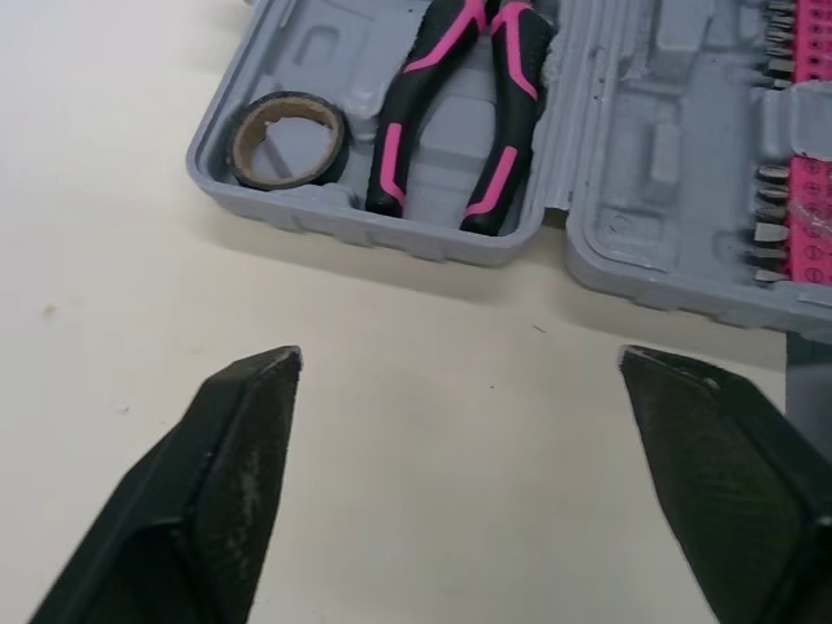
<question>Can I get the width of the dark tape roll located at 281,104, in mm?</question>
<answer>41 millimeters</answer>
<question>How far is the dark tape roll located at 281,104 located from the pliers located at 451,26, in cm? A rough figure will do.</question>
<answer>7 centimeters</answer>
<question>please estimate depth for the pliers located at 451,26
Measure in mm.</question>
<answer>186 millimeters</answer>
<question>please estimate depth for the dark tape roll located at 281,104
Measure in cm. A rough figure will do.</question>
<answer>18 centimeters</answer>
